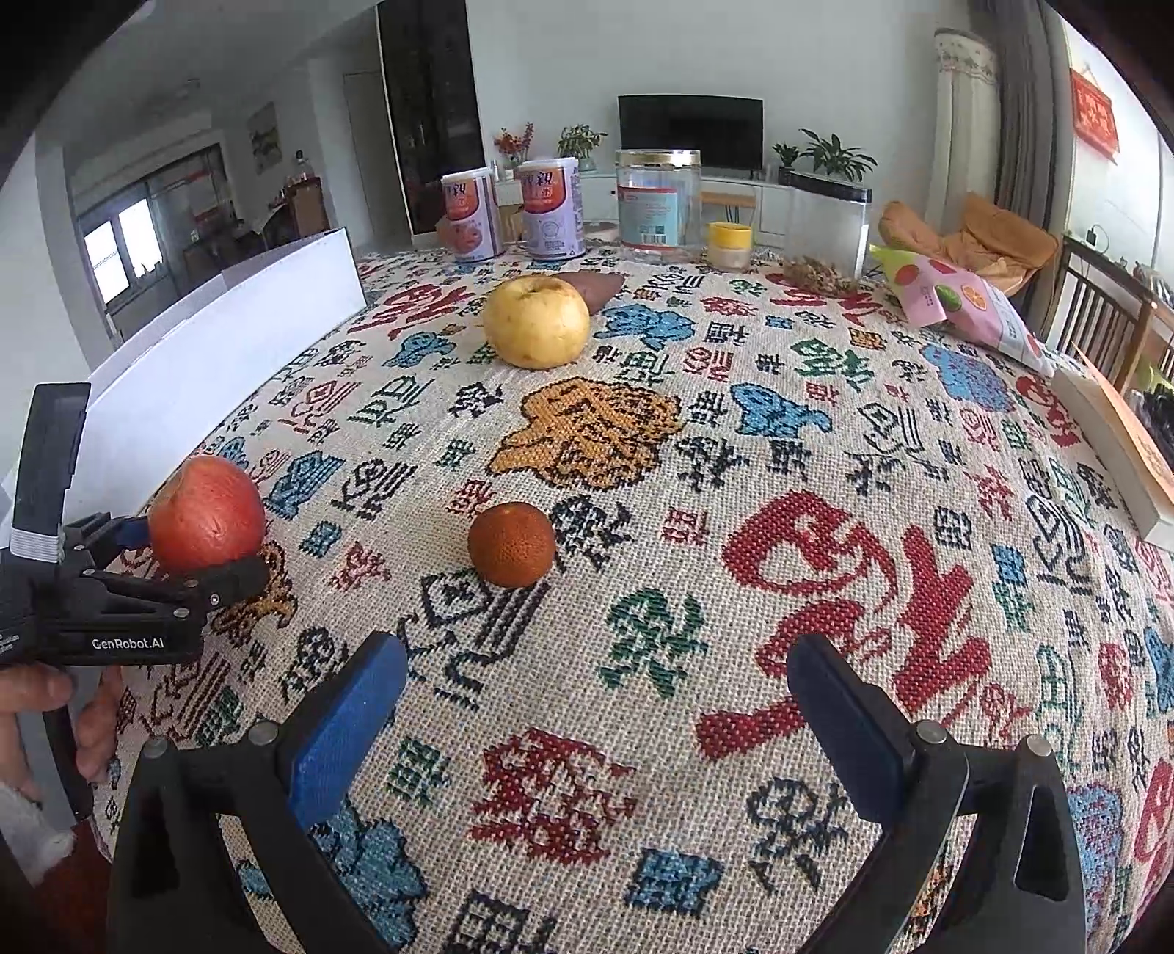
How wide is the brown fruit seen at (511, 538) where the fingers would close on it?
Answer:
3.1 centimeters.
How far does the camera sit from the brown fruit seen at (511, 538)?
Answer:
15.3 centimeters.
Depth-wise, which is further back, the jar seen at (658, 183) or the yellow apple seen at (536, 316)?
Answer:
The jar.
